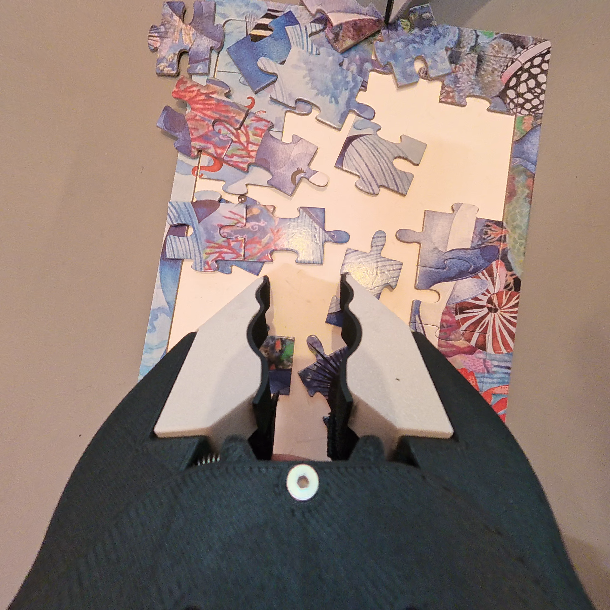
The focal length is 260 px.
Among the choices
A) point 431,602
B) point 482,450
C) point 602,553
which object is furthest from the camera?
point 602,553

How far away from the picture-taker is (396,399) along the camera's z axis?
0.227 ft

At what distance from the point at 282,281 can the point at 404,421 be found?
0.354 feet

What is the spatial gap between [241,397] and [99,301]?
0.140 metres

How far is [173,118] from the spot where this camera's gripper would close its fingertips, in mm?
128

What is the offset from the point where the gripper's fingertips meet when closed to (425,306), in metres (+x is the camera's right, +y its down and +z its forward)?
(0.072, 0.016, 0.002)

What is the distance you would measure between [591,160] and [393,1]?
0.152 m

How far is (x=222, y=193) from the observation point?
0.518ft

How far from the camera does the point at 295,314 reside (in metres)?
0.154

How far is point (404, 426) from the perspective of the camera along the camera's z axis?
0.206 feet

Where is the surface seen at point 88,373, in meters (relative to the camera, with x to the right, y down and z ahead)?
(-0.130, 0.041, 0.154)

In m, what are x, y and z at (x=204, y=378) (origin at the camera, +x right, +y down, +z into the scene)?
(-0.030, 0.022, 0.075)

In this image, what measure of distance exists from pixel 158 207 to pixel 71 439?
0.485 ft

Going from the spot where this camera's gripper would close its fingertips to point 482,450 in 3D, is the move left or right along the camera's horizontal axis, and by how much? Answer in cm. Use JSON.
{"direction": "right", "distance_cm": 4.0}

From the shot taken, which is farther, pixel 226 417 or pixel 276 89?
pixel 276 89

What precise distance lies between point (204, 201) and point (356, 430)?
151 mm

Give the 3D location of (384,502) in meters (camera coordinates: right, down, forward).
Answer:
(0.014, 0.036, 0.047)

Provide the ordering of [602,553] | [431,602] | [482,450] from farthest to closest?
[602,553], [482,450], [431,602]

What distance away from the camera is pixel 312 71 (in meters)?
0.157

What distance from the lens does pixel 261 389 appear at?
0.236 feet

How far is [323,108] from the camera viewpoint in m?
0.158

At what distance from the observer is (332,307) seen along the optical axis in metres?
0.154

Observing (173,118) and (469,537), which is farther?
(173,118)

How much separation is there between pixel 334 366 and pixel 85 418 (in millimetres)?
151

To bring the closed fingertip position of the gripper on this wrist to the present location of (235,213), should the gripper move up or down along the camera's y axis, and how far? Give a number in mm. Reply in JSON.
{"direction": "up", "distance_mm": 41}

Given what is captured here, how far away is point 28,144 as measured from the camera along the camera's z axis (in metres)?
0.159

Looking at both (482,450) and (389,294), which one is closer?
(482,450)
